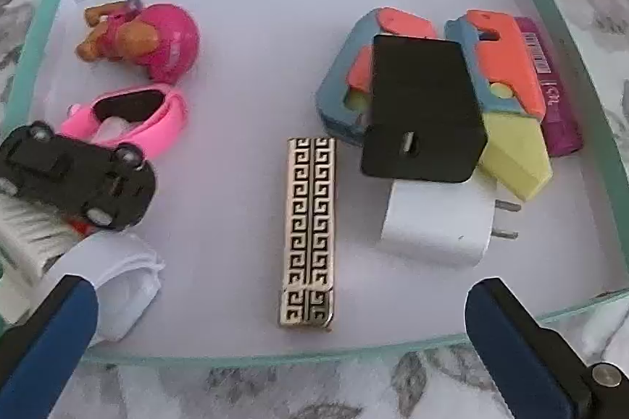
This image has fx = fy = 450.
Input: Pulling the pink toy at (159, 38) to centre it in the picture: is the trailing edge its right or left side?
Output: left
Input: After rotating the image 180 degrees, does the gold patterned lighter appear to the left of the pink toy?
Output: yes
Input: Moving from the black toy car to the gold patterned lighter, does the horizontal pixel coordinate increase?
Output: yes
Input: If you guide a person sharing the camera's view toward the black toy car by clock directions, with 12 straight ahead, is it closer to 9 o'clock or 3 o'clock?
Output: 9 o'clock
